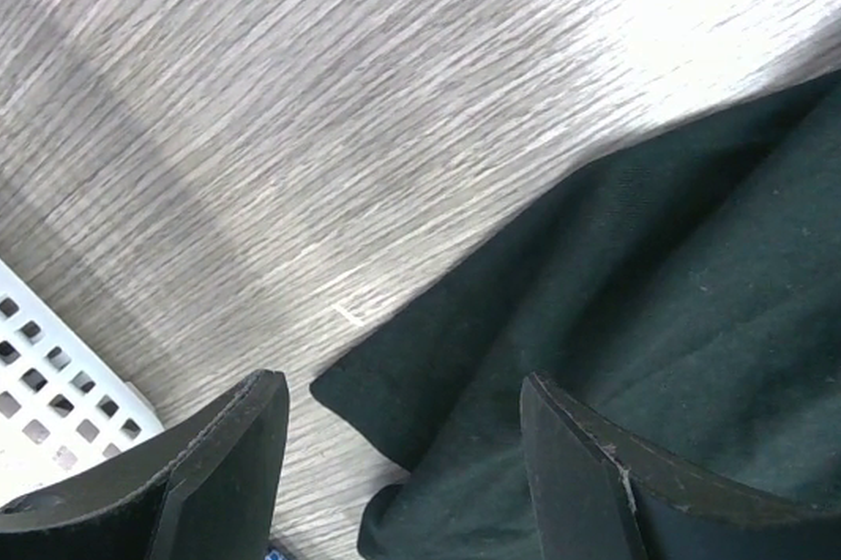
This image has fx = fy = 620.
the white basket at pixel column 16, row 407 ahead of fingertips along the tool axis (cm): 0.5
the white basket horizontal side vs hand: left
